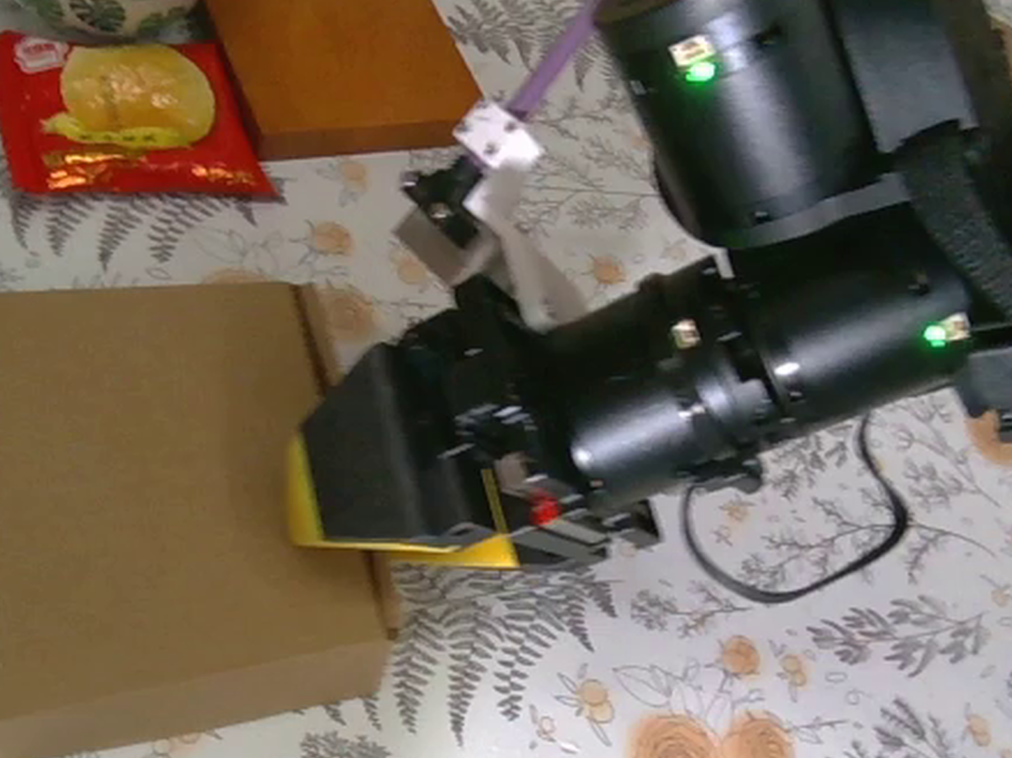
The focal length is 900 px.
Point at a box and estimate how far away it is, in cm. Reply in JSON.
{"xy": [10, 551], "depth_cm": 24.9}
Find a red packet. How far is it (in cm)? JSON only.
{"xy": [123, 119], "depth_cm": 37.1}
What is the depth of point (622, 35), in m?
0.184
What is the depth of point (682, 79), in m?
0.182
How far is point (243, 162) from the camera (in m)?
0.387
